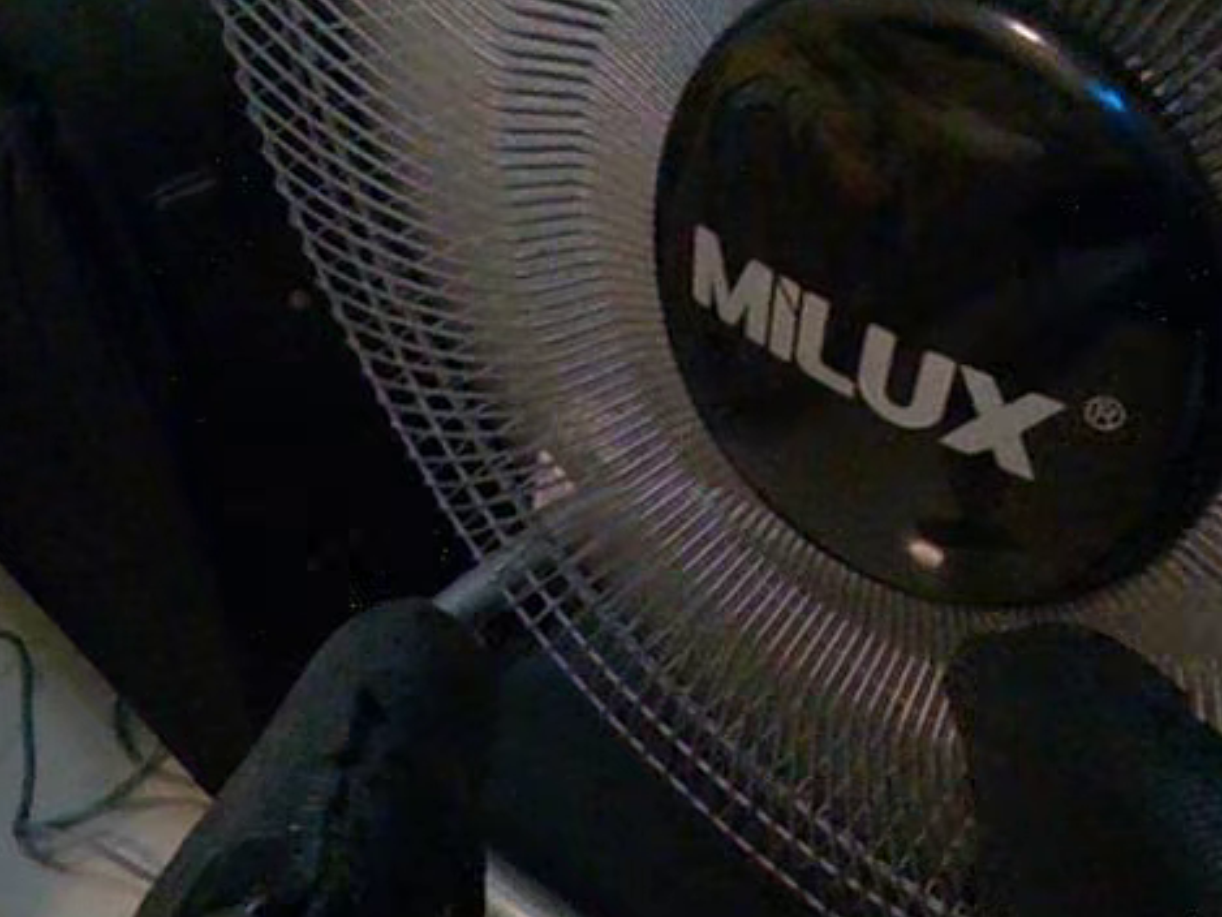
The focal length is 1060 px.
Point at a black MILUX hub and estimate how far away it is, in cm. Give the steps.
Pixel: (954, 282)
Edge pixels: (678, 106), (1213, 492)
Size in the image = sqrt((1213 - 678)^2 + (492 - 106)^2) = 660 px
Actual size ≈ 9.1 cm
Distance from the camera = focal length * actual size / size in the image = 1060 * 9.1 / 660 = 14.6 cm
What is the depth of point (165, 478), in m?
0.54
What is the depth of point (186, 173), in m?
0.47
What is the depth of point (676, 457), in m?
0.24
